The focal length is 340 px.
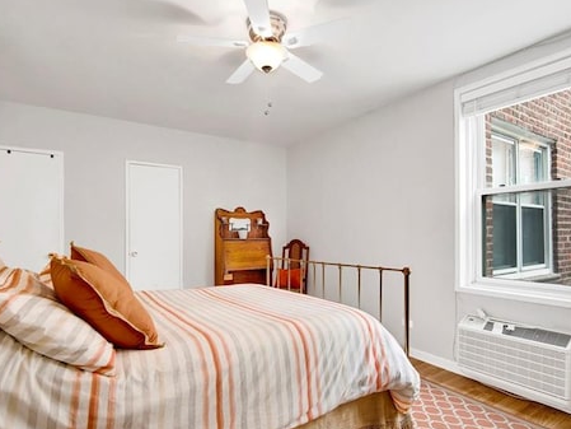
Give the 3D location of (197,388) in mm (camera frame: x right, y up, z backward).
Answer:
(-310, -617, -1170)

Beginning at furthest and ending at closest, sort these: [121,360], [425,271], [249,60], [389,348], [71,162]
[71,162] > [425,271] > [249,60] > [389,348] > [121,360]

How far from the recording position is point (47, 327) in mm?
1037

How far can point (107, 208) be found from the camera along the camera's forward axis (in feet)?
12.7

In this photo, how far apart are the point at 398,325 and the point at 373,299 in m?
0.41

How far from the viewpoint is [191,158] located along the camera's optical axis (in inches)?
174

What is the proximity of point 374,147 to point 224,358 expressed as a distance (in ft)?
9.79

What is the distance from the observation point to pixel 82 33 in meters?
2.33

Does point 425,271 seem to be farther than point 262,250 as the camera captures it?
No

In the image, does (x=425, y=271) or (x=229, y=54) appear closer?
(x=229, y=54)

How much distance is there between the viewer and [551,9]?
2.07m

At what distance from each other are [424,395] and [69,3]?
3368 mm

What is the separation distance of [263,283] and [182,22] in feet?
11.0

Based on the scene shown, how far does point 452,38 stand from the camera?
93.6 inches

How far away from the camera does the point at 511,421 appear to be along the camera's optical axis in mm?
2002

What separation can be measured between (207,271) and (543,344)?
3.56 m

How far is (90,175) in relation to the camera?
382 cm

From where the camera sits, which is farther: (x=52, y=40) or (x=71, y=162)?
(x=71, y=162)

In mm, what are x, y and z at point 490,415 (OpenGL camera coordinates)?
(1303, -1282, -2077)

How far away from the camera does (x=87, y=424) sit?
1.00 meters

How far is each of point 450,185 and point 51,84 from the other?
3.57 meters

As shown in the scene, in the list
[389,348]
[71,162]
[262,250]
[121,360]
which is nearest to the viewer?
[121,360]

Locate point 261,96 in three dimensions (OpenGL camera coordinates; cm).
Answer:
(-23, 113, -336)
